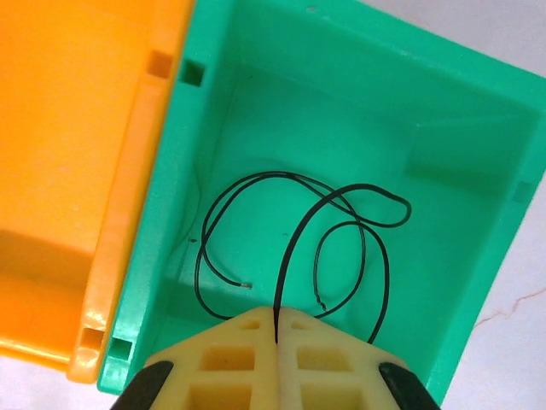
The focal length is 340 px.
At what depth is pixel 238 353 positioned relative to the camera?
0.236 feet

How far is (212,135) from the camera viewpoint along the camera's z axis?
13.6 centimetres

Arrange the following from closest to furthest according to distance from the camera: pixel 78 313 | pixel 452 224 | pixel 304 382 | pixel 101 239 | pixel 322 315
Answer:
pixel 304 382
pixel 101 239
pixel 452 224
pixel 78 313
pixel 322 315

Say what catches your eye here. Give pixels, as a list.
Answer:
- black cable (294, 239)

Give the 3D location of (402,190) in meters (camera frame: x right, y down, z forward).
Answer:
(0.069, -0.008, 0.177)

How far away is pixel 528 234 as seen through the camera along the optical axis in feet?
0.647

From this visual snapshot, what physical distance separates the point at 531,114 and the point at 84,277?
0.210 meters

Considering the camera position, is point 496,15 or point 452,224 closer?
point 452,224

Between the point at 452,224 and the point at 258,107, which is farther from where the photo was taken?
the point at 258,107

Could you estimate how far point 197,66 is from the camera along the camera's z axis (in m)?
0.096

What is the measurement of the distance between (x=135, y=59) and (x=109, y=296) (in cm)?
11.6

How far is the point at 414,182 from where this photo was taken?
16.7cm

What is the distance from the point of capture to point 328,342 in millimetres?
72

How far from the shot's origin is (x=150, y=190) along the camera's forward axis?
100 millimetres

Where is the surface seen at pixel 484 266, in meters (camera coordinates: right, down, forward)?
(0.072, 0.021, 0.113)

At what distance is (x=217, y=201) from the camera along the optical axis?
0.582 ft

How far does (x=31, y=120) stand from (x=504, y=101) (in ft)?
0.662

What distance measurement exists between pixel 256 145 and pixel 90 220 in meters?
0.096
